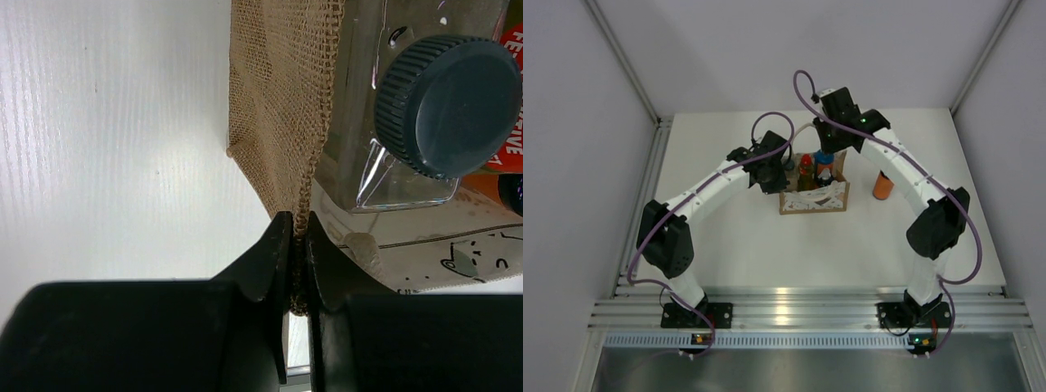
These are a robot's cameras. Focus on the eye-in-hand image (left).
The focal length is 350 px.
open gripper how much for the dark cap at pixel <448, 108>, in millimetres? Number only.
35
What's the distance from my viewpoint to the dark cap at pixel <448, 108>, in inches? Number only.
3.2
